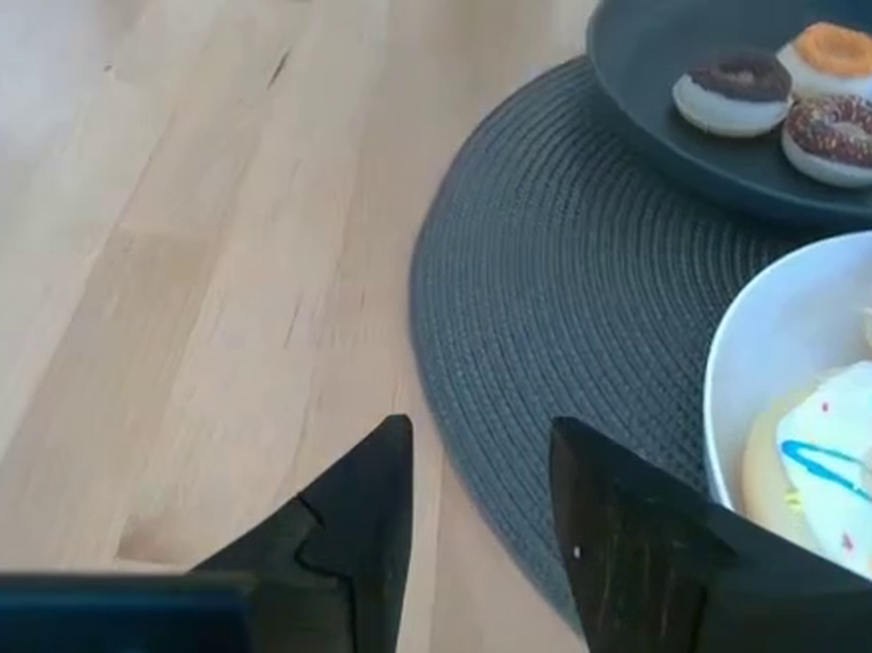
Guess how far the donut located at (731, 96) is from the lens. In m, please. 0.274 metres
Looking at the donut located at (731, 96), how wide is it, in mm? 48 millimetres
